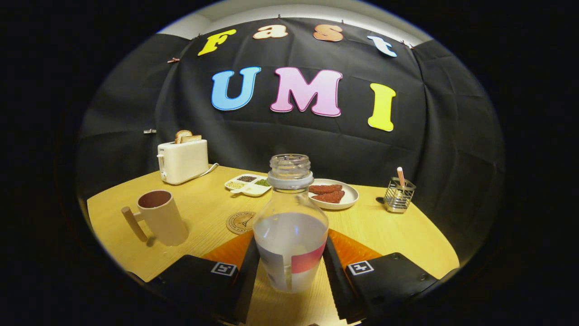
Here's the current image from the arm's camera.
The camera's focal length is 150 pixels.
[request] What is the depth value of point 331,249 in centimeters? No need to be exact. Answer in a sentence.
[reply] It's about 10 centimeters away.
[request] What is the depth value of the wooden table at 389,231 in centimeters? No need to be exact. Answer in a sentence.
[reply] It's about 27 centimeters away.
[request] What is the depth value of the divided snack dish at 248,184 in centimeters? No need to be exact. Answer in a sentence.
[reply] It's about 47 centimeters away.
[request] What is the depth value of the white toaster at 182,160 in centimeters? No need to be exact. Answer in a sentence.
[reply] It's about 43 centimeters away.
